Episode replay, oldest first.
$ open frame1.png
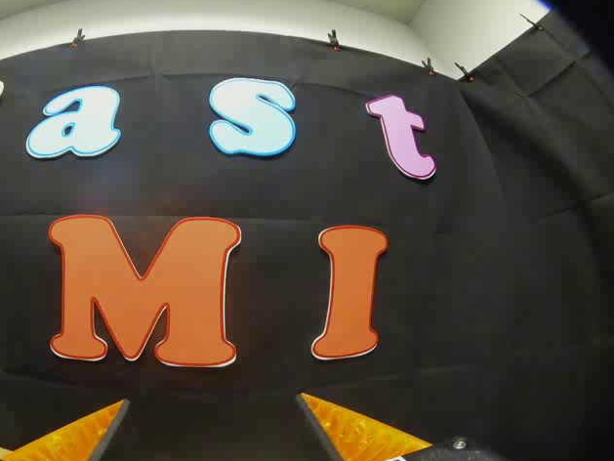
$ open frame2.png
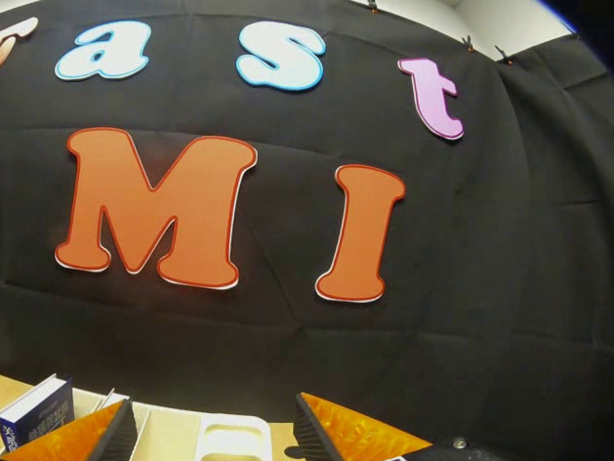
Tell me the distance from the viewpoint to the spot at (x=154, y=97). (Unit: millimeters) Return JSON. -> {"result_mm": 530}
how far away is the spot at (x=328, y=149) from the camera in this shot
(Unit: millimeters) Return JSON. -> {"result_mm": 629}
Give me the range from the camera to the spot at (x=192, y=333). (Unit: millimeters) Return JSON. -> {"result_mm": 559}
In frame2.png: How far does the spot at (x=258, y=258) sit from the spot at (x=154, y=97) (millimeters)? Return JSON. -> {"result_mm": 434}
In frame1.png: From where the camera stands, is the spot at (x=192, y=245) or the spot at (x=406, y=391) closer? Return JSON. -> {"result": "spot at (x=192, y=245)"}
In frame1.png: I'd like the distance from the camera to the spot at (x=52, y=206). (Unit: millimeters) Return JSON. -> {"result_mm": 469}
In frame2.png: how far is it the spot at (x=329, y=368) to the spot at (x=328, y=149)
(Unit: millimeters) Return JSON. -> {"result_mm": 532}
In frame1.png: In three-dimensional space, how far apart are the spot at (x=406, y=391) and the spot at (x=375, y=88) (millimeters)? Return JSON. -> {"result_mm": 947}
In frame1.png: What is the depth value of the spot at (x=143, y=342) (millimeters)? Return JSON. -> {"result_mm": 492}
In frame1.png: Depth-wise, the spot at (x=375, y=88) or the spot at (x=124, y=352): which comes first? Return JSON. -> {"result": "spot at (x=124, y=352)"}
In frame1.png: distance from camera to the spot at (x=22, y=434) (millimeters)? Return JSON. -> {"result_mm": 343}
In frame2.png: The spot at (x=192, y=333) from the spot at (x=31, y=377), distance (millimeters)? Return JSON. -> {"result_mm": 478}
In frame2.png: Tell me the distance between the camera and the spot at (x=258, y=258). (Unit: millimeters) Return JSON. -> {"result_mm": 587}
